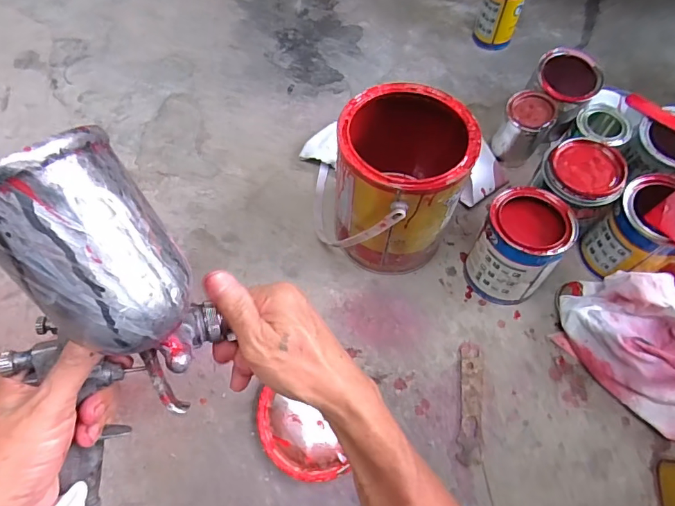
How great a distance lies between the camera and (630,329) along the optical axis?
21.52 inches

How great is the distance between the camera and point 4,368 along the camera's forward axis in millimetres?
282

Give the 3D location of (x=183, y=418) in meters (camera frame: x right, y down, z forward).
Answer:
(-0.202, 0.218, 0.589)

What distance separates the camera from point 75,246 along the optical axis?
0.208 meters

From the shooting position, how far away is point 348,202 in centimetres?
55.3

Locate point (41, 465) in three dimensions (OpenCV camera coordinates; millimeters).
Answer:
(-176, 127, 266)

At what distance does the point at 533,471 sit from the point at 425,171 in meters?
0.399

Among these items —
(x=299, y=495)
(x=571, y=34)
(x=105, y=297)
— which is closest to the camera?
(x=105, y=297)

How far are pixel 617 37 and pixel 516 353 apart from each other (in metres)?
0.626

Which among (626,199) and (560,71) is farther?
(560,71)

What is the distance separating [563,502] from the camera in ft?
1.764

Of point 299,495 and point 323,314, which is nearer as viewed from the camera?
point 299,495

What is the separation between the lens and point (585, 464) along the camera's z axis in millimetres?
550

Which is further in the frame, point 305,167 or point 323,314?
point 305,167

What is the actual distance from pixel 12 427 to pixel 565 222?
0.569 metres

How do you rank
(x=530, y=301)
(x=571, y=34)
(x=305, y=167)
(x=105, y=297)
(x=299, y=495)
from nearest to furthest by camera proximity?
(x=105, y=297) → (x=299, y=495) → (x=530, y=301) → (x=305, y=167) → (x=571, y=34)

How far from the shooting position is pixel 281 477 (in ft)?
1.846

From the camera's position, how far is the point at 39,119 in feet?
2.593

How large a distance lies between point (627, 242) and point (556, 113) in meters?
0.209

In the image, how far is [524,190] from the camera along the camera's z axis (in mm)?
563

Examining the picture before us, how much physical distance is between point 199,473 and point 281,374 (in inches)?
14.22

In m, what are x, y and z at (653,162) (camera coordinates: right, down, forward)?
(0.420, -0.120, 0.593)

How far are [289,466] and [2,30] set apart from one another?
0.986 metres
